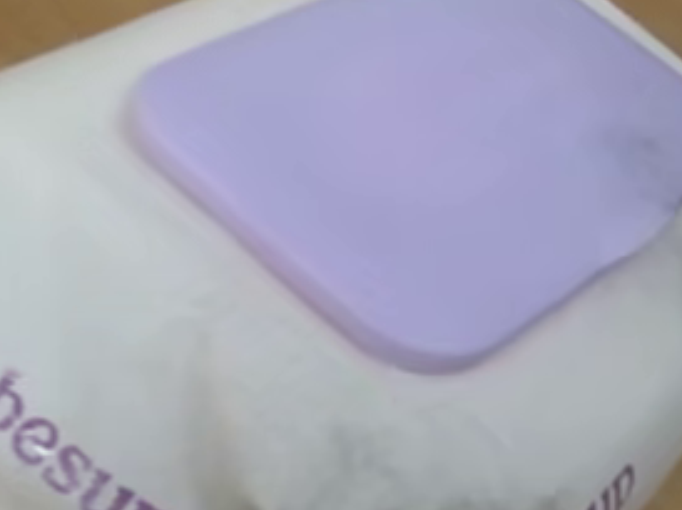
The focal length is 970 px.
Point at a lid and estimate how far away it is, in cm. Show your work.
Pixel: (434, 153)
Opposite edges: (295, 8), (595, 277)
Size in pixels = sqrt((595 - 295)**2 + (277 - 8)**2) = 403 px
Real size ~ 6.8 cm
Distance = focal length * real size / size in pixels = 970 * 6.8 / 403 = 16.4 cm
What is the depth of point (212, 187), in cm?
12.9
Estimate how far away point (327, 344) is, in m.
0.12
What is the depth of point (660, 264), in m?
0.17
